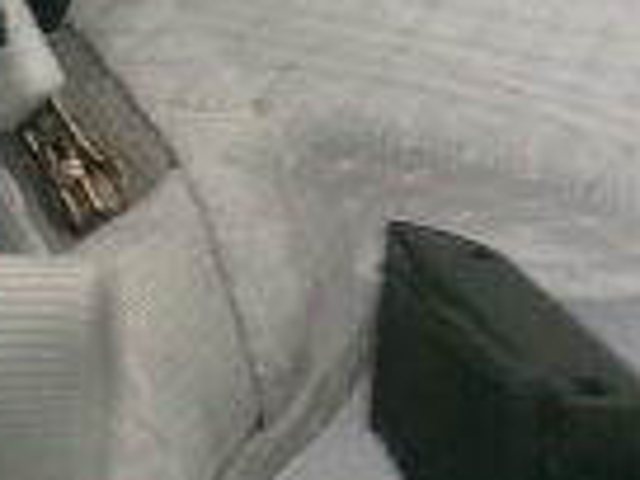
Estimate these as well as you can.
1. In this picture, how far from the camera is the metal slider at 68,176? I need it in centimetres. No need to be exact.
Around 13 centimetres.
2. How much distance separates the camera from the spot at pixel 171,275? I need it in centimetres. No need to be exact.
Around 13 centimetres.
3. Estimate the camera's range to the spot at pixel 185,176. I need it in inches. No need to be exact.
Around 6 inches.
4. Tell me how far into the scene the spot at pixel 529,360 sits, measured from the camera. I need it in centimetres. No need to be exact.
Around 8 centimetres.
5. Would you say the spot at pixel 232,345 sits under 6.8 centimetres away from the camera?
No.
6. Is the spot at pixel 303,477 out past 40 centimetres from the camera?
No.
